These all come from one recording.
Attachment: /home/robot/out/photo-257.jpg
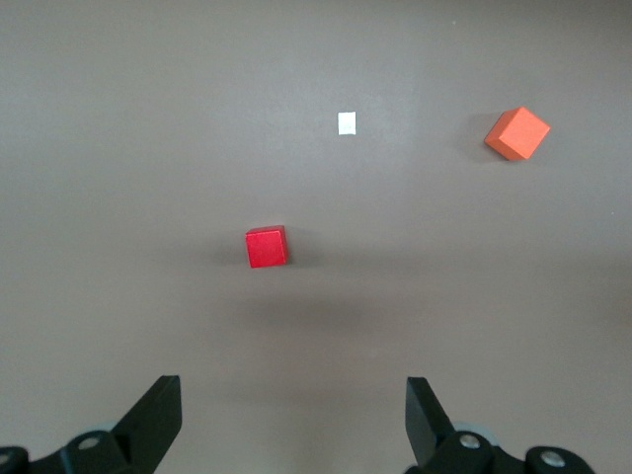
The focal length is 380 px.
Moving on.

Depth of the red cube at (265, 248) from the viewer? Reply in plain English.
Estimated at 52.2 centimetres.
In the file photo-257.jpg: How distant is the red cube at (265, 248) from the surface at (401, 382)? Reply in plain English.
30.8 centimetres or so.
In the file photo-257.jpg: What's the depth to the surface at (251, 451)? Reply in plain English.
That's 63.0 centimetres.
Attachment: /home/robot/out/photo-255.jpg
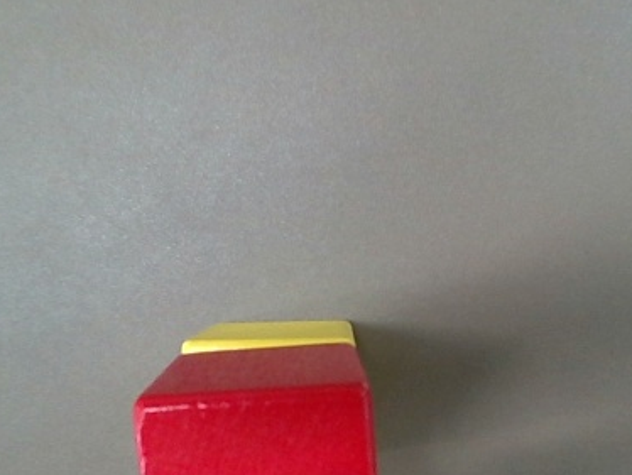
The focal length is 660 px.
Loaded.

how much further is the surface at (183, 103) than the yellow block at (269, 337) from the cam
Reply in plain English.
The surface at (183, 103) is farther by 4.3 centimetres.
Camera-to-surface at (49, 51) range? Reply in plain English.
That's 23.5 centimetres.
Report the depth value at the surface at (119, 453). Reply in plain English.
About 23.5 centimetres.
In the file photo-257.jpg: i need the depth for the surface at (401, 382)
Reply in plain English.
60.7 centimetres, roughly.
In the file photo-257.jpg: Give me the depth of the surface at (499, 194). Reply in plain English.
Somewhere near 55.3 centimetres.
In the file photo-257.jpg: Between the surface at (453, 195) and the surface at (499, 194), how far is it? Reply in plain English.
I'd say 6.6 centimetres.
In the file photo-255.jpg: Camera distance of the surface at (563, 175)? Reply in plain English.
Close to 22.8 centimetres.
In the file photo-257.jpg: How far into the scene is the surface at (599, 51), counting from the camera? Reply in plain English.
Roughly 51.7 centimetres from the viewpoint.
